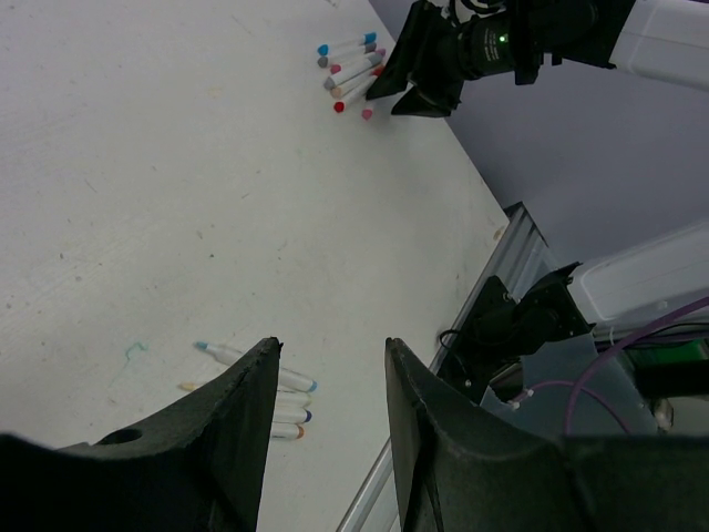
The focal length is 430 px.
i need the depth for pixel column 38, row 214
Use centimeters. Depth: 29.3 cm.
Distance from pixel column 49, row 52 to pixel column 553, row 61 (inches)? ~16.7 in
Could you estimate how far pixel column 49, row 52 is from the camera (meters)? Pixel column 49, row 52 sits about 0.327 m away.
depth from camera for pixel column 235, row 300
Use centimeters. 37.0 cm, roughly.
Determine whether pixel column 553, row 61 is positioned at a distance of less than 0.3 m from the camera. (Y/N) N.
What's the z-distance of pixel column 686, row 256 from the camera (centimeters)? Somewhere near 39.4 cm.
